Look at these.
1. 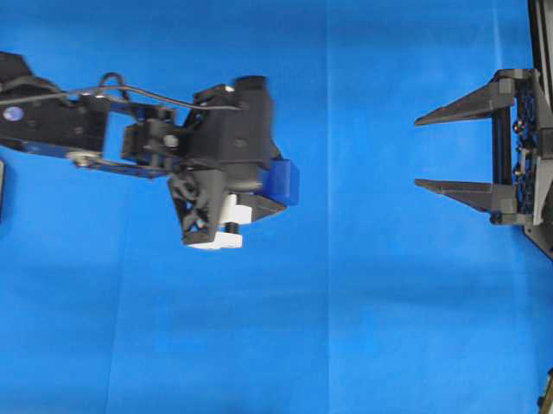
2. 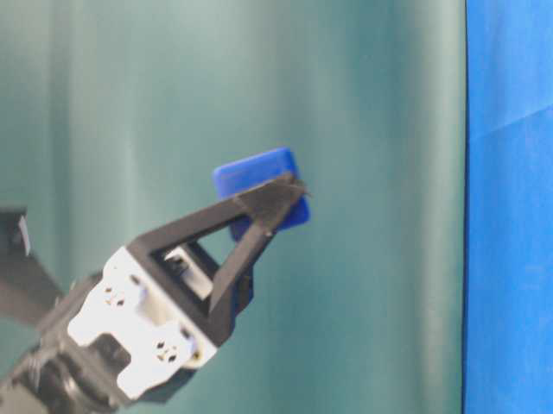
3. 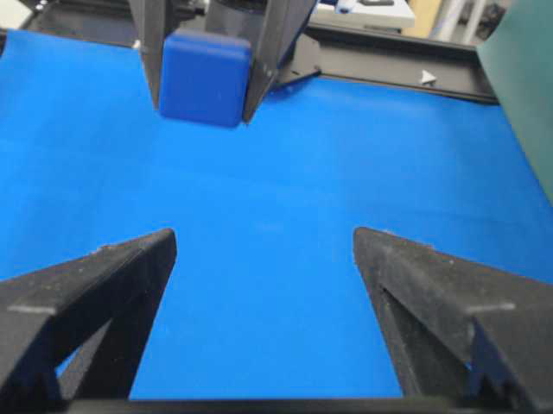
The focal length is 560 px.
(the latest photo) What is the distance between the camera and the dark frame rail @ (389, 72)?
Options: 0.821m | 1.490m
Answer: 0.821m
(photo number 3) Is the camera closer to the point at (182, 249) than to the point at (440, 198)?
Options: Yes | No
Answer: Yes
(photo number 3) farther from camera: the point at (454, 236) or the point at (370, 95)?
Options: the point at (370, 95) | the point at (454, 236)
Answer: the point at (370, 95)
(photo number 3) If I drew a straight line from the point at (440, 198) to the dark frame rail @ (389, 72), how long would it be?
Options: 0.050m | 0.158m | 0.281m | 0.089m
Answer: 0.281m
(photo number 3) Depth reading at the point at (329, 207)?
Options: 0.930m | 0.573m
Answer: 0.573m
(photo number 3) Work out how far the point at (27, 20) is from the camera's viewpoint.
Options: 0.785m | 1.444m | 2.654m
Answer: 0.785m
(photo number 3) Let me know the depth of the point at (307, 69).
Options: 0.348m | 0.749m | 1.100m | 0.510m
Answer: 0.749m
